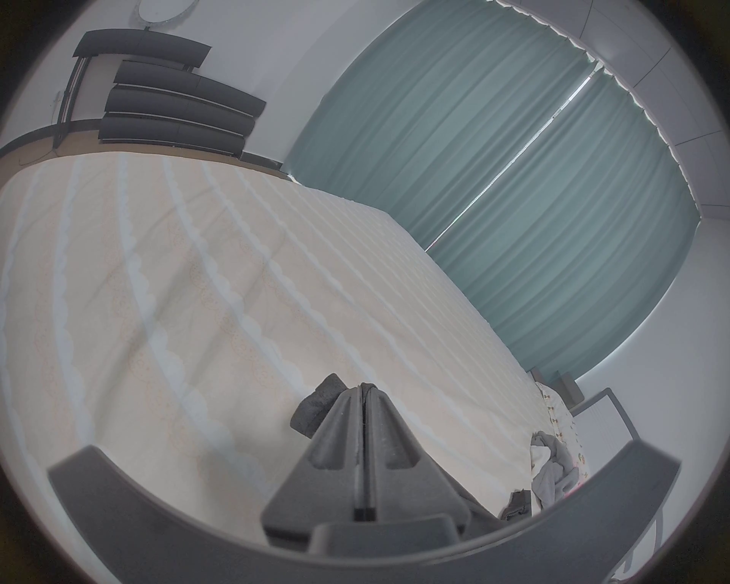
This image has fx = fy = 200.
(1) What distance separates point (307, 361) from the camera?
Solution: It's roughly 17.8 centimetres from the lens.
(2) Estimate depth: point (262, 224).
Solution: Close to 27.5 centimetres.
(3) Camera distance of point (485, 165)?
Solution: 104.2 centimetres.
